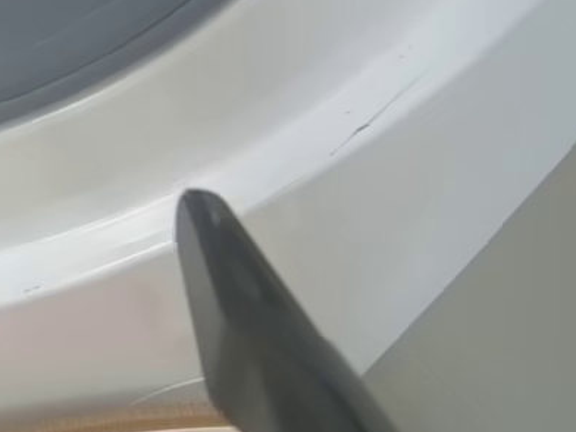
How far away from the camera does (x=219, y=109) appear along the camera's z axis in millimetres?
268

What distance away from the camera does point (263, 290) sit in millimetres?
89

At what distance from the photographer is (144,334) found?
356 mm

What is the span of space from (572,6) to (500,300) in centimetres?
46.7

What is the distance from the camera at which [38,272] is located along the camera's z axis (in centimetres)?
28.4

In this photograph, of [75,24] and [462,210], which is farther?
[462,210]

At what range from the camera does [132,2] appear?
208mm

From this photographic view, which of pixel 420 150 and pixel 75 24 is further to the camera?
pixel 420 150

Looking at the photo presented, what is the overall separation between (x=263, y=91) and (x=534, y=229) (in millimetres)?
549

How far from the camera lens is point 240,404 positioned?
87 millimetres

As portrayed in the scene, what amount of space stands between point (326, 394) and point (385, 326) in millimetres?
391

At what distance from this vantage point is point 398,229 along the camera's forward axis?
35.9 centimetres

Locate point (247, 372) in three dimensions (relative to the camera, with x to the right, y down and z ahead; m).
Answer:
(-0.005, 0.017, 0.084)

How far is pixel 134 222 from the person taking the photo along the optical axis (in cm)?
28.9

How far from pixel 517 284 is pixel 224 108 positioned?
0.511 m

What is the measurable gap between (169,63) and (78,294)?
0.371ft

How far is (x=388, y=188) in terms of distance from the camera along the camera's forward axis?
324mm

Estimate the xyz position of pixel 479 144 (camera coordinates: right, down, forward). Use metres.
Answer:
(0.072, -0.029, 0.321)

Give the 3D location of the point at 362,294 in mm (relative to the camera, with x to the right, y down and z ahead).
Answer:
(34, 39, 409)

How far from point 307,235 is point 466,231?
92 millimetres
